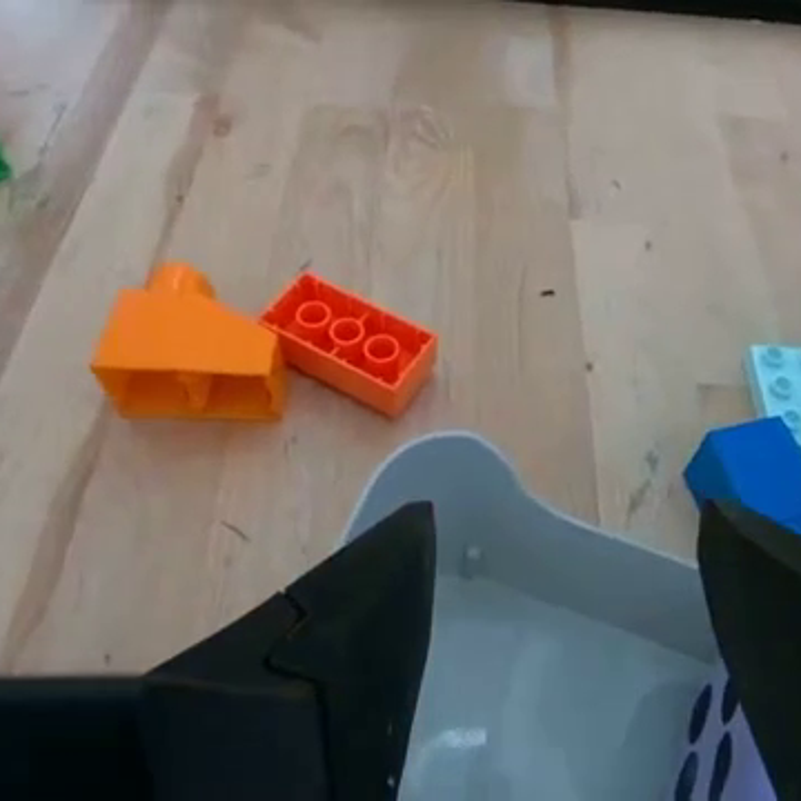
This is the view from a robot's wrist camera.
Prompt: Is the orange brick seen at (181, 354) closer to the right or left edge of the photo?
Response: left

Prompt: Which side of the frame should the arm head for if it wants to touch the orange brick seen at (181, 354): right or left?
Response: left

